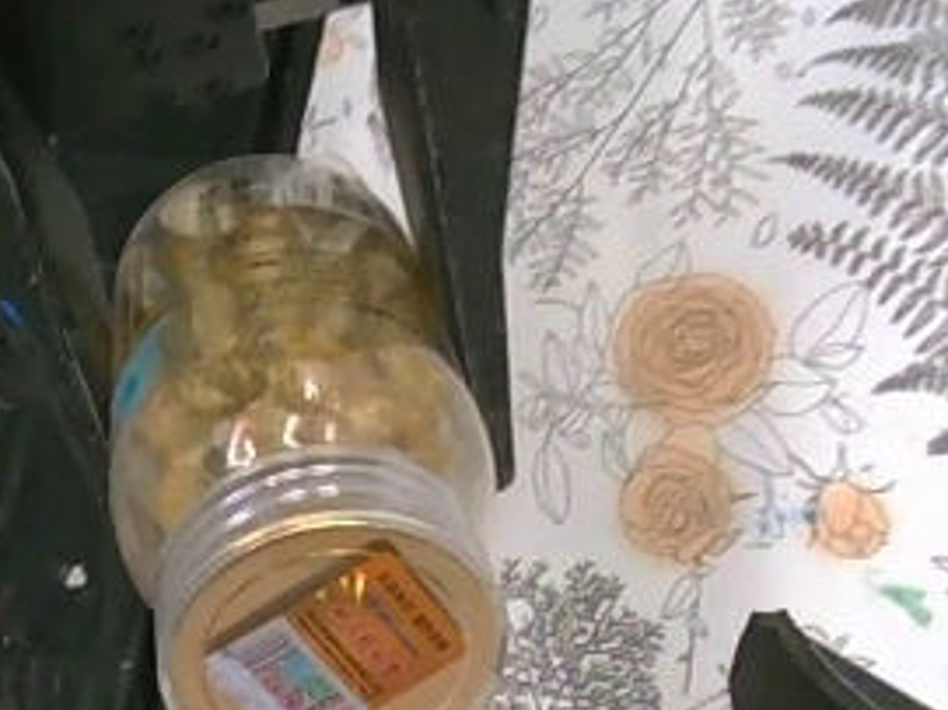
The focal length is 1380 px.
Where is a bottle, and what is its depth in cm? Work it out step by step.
Pixel: (302, 449)
Opposite edges: (115, 480), (492, 457)
Apparent size = √((492 − 115)² + (480 − 457)²) = 378 px
True size ≈ 4.7 cm
Distance from the camera = focal length × true size / apparent size = 1380 × 4.7 / 378 = 17.2 cm
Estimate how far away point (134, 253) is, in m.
0.204
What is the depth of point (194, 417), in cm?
16.5
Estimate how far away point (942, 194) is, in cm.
33.8
